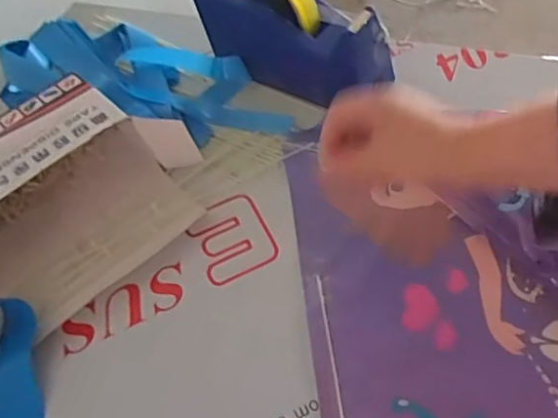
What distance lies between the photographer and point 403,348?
0.421 m

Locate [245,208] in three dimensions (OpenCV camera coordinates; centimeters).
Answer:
(-2.9, 0.1, 55.4)

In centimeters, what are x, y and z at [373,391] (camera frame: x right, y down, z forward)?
(7.3, 14.3, 41.0)

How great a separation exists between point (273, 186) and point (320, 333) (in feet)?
0.554

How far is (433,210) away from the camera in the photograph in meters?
0.491

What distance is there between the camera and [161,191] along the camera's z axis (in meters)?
0.582

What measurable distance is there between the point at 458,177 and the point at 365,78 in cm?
20.4

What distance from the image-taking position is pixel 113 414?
457 mm

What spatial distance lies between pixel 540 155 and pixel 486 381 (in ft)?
0.577

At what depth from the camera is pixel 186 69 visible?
2.244ft

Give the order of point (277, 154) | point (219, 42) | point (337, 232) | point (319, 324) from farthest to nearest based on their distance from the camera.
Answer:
point (219, 42) → point (277, 154) → point (337, 232) → point (319, 324)

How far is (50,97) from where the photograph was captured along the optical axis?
0.588 metres

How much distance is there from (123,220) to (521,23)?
1146 millimetres

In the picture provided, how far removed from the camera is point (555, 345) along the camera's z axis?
1.271ft

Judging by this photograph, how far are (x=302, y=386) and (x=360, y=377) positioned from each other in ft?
0.154

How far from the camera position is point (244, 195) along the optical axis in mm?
561

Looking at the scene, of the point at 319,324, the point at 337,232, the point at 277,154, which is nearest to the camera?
the point at 319,324

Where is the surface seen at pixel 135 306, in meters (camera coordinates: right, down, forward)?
(-0.124, 0.089, 0.517)

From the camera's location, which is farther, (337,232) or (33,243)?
(33,243)

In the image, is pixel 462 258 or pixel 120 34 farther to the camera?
pixel 120 34

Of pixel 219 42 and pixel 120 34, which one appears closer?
pixel 219 42

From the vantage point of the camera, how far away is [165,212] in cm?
55.6

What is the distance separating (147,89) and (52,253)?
0.212m
